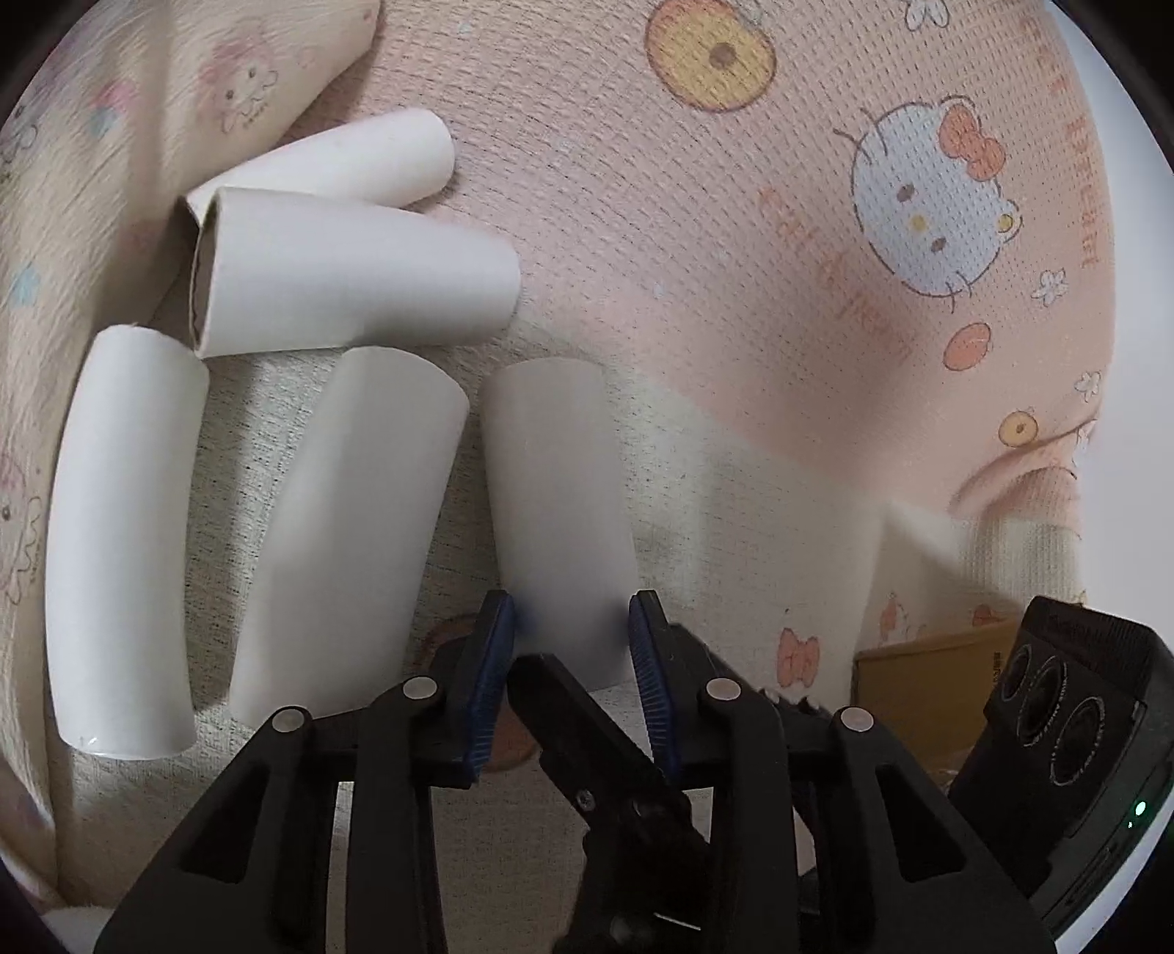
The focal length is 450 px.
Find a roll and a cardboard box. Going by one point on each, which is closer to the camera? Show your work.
Roll: at (552, 448), depth ≈ 13.0 cm
Cardboard box: at (931, 687), depth ≈ 22.0 cm
Depths: 13.0 < 22.0
Answer: roll
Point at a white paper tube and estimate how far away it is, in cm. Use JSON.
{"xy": [348, 538], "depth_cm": 9.4}
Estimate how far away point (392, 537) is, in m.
0.103
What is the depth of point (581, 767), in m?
0.078
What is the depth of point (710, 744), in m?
0.068
